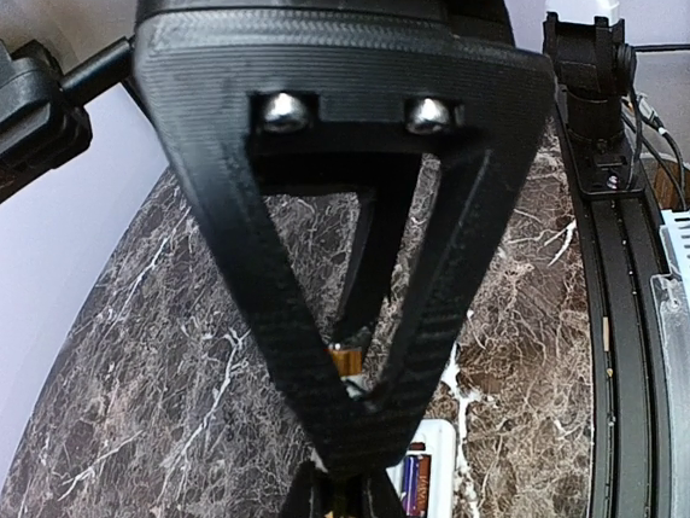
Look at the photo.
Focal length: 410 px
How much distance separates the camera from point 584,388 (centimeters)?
25.8 centimeters

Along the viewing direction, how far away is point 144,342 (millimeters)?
472 millimeters

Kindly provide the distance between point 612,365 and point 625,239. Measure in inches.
4.8 inches

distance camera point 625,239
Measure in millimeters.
317 millimeters

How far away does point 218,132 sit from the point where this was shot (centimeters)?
4.7 centimeters

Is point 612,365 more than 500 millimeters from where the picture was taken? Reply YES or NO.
NO

